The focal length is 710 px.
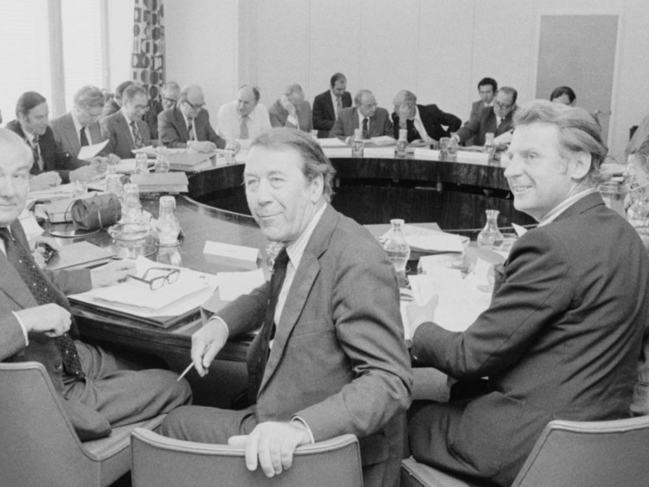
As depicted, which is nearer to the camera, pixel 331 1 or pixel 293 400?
pixel 293 400

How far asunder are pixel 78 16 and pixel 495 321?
25.5 ft

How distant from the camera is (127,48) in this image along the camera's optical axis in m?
8.53

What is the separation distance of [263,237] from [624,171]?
2683mm

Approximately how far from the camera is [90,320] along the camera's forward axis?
210 cm

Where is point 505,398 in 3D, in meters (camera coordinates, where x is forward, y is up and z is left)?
(1.71, -0.37, -0.43)

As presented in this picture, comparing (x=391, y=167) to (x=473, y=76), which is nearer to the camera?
(x=391, y=167)

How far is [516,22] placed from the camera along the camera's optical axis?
9049 mm

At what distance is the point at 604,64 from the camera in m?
9.01

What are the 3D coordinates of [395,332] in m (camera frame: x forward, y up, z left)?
(1.55, -0.19, -0.15)

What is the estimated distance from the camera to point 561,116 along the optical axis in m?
1.89

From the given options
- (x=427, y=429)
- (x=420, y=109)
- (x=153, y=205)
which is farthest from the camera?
(x=420, y=109)

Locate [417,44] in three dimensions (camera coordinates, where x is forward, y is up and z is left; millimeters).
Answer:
(9268, 2600, -1203)

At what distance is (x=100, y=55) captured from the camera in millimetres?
8562

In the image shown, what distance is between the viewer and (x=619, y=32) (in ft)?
29.1

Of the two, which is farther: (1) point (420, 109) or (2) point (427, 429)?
(1) point (420, 109)

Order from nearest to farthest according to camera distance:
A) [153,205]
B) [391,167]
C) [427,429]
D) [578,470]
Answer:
[578,470] < [427,429] < [153,205] < [391,167]

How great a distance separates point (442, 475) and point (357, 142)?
4.36 meters

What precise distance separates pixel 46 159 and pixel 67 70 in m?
3.77

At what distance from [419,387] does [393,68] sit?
712cm

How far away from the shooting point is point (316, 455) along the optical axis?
4.07ft

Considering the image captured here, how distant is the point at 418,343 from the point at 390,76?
26.1ft

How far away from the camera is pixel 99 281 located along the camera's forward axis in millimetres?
2303
